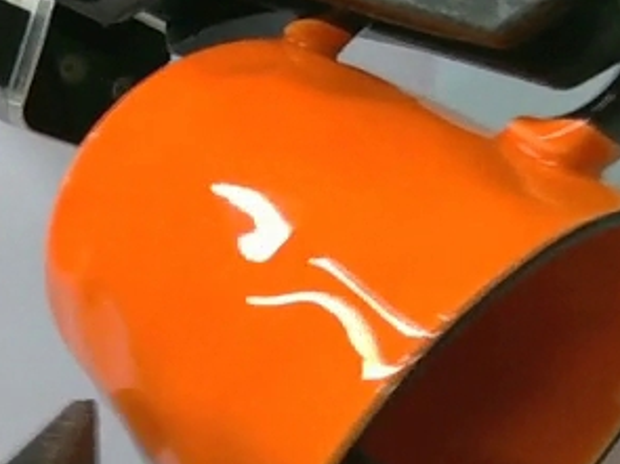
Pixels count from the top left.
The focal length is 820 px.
Q: Need depth of point (240, 301) from the camera.
A: about 11.9 centimeters
Q: Point (326, 101): less than 30 centimeters from camera?
A: yes
Q: Which sits closer to the camera, point (122, 343) or point (568, 425), in this frame?
A: point (122, 343)
Q: Does point (104, 273) or point (421, 347) sit farther from the camera?
A: point (104, 273)
Q: Find the depth of point (194, 433).
A: about 12.0 centimeters
Q: What is the Euclidean distance between point (568, 425) and point (421, 347)?
A: about 7.0 centimeters
